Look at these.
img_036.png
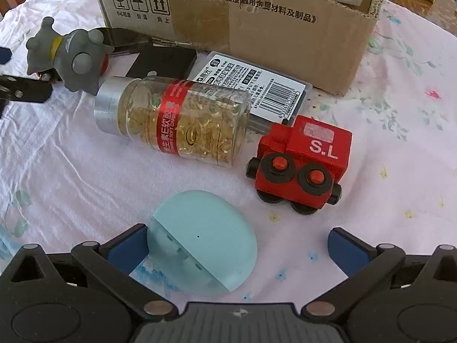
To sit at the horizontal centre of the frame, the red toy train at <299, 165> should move left.
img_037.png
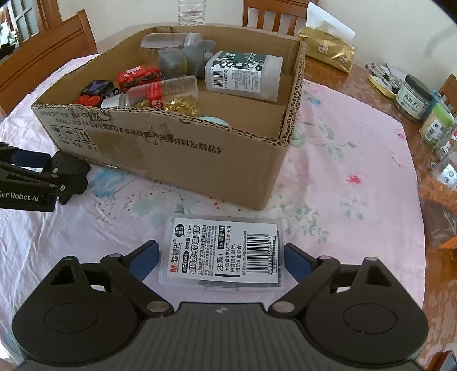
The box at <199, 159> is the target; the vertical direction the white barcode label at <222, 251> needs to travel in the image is up.
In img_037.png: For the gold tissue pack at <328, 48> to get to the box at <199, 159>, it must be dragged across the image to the left.
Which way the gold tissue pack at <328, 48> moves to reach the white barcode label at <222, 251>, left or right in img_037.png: left.
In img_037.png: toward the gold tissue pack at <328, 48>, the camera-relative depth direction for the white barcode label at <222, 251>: farther
